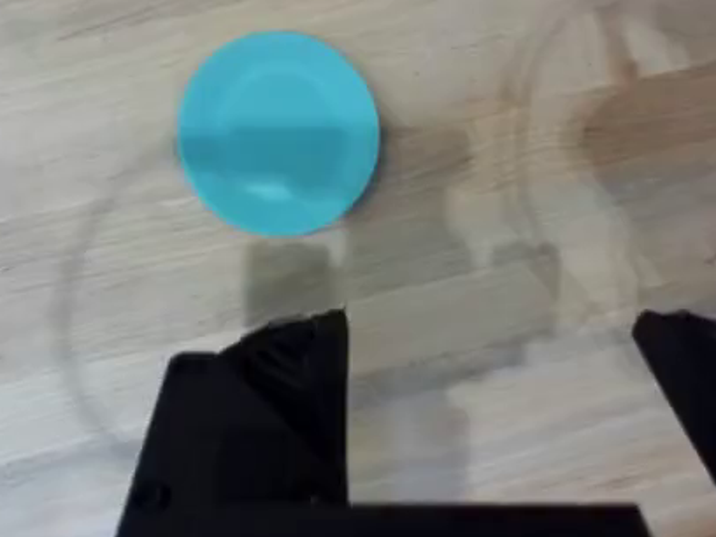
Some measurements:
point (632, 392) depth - 41.4 cm.
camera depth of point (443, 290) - 39.5 cm.
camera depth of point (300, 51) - 36.5 cm.
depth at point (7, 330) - 37.2 cm.
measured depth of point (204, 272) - 38.0 cm.
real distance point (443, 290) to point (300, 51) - 16.4 cm.
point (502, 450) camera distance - 40.9 cm.
